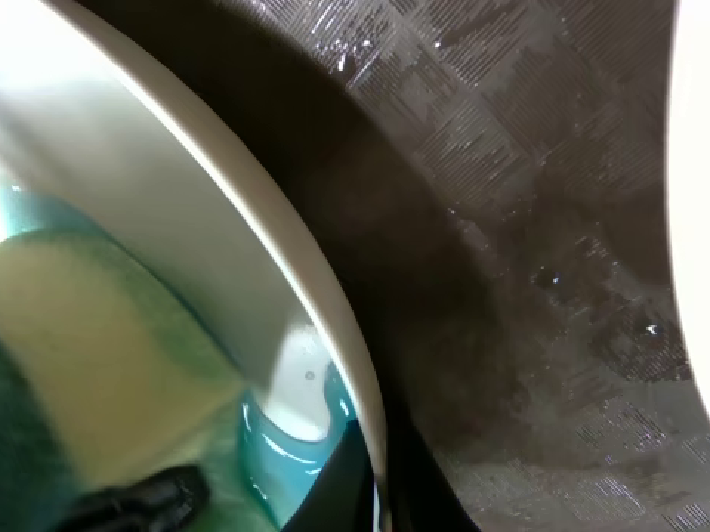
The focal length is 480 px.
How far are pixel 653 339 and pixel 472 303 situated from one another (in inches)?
1.05

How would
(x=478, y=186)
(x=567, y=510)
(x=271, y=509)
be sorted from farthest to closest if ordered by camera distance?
(x=271, y=509) > (x=567, y=510) > (x=478, y=186)

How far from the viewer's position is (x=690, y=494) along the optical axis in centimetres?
7.7

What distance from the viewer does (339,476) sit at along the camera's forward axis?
0.068 metres

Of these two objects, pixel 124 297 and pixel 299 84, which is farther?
pixel 124 297

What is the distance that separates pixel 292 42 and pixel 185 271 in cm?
4.8

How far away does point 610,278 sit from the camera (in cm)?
6.6

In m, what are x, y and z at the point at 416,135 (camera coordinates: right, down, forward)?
(0.009, -0.019, 0.068)

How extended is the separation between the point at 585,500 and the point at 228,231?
3.19 inches

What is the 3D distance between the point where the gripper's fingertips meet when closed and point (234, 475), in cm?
3.7

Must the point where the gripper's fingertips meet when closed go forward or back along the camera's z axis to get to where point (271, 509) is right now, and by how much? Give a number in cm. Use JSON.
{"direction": "forward", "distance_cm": 2.0}

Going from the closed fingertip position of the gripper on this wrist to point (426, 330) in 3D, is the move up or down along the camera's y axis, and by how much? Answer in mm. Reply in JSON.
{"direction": "up", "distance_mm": 23}

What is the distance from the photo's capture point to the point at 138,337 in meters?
0.094

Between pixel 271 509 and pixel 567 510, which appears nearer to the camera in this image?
pixel 567 510

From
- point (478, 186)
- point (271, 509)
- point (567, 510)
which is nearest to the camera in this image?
point (478, 186)

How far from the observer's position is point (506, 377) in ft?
0.263

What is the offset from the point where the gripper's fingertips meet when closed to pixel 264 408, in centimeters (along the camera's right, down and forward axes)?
(-2.4, -0.4, 0.8)

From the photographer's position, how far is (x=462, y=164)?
0.067 m

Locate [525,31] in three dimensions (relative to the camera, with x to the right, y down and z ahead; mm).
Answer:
(21, -29, 57)

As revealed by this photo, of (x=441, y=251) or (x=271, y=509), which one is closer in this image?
(x=441, y=251)

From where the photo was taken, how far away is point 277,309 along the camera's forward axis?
0.089 meters

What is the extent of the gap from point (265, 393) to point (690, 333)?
0.077 meters

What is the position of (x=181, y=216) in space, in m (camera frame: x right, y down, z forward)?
(-0.031, -0.009, 0.089)

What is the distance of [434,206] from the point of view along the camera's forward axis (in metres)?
0.072

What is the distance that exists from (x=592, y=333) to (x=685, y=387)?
1.6 centimetres

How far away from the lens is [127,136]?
0.279 feet

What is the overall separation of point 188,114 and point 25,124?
4.1cm
